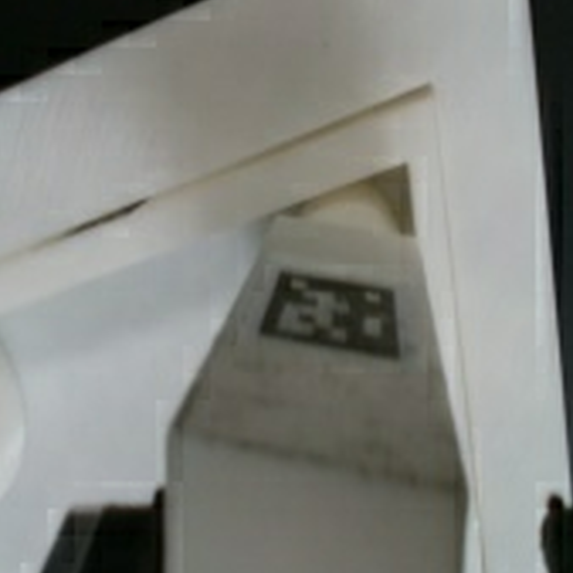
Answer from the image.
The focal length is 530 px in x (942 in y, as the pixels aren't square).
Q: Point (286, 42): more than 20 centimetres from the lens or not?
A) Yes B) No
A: B)
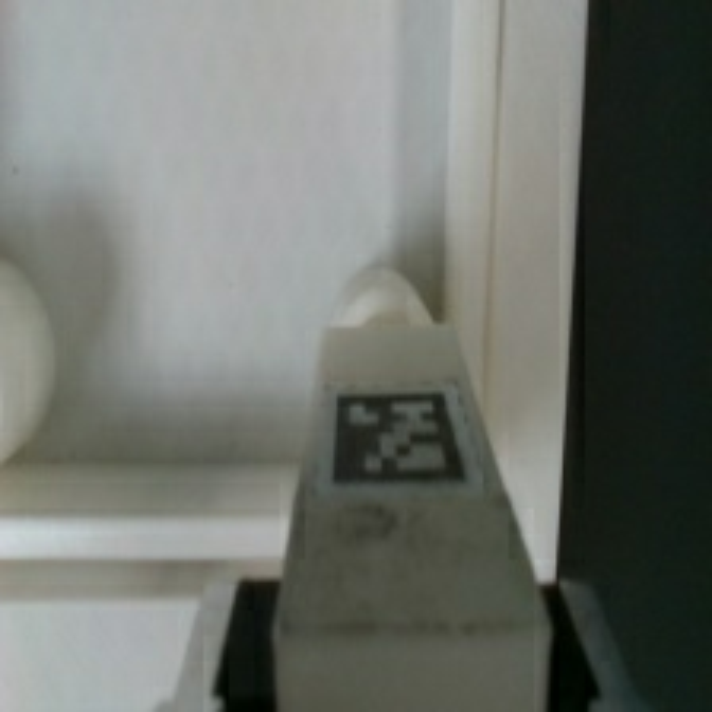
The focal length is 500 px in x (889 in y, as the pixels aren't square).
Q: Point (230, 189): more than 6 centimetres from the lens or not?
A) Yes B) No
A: A)
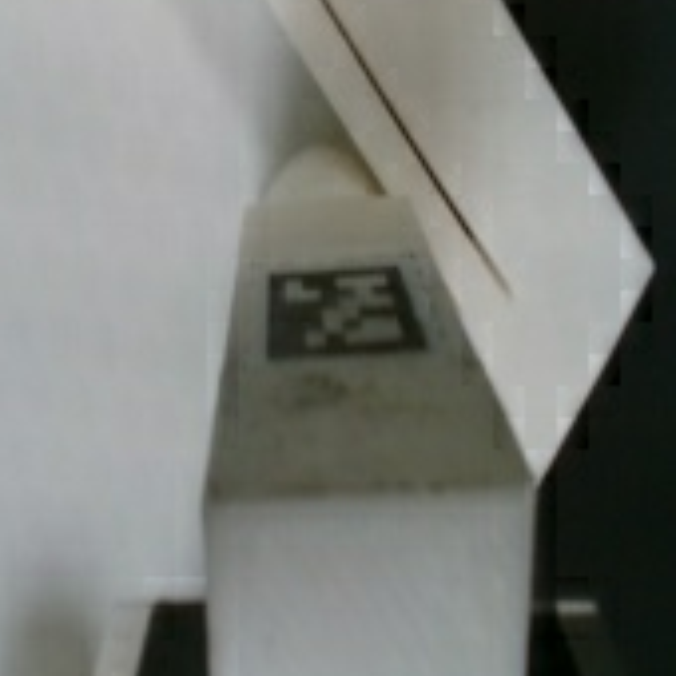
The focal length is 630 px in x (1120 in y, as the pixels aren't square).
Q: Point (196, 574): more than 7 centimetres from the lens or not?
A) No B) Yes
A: B)
